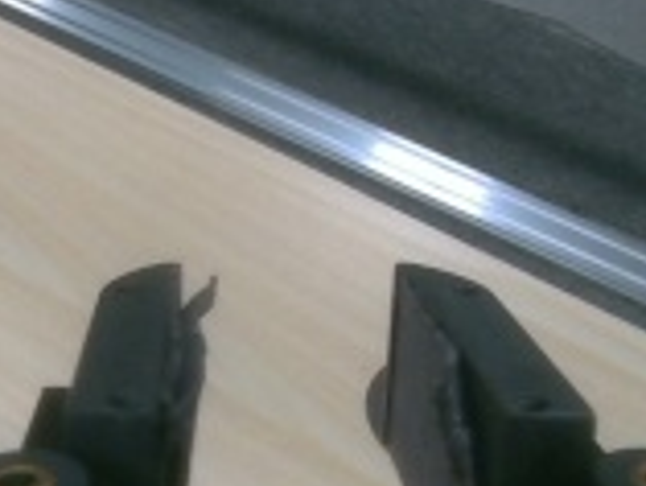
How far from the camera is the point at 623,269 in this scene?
124.6 cm

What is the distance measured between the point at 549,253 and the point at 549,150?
19.8 centimetres

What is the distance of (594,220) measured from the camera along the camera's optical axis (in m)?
1.308

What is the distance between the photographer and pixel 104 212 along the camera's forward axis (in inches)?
14.99

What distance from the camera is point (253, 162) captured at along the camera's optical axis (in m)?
0.412

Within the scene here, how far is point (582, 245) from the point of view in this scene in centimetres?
125.5

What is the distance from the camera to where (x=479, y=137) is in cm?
136.7

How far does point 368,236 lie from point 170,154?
0.097m

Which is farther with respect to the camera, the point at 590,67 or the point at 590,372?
the point at 590,67

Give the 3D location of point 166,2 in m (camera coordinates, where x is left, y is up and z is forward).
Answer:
(0.254, 0.388, 1.435)

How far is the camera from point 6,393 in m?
0.322

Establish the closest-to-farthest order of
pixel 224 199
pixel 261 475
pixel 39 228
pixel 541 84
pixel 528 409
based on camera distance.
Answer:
pixel 528 409 → pixel 261 475 → pixel 39 228 → pixel 224 199 → pixel 541 84

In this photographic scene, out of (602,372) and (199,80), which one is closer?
(602,372)

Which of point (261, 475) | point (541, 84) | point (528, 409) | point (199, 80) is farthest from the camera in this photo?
point (541, 84)

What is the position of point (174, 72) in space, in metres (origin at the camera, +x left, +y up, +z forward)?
(0.219, 0.250, 1.303)

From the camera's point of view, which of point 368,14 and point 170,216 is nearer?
point 170,216

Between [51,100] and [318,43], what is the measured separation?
1056mm

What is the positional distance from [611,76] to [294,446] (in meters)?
1.297

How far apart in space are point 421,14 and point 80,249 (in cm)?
123.5

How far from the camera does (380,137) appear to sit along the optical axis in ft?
4.261

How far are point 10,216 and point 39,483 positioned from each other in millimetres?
329

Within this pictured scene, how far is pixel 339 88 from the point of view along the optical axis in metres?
1.381

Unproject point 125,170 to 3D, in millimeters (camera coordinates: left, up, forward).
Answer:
(89, 32, 397)
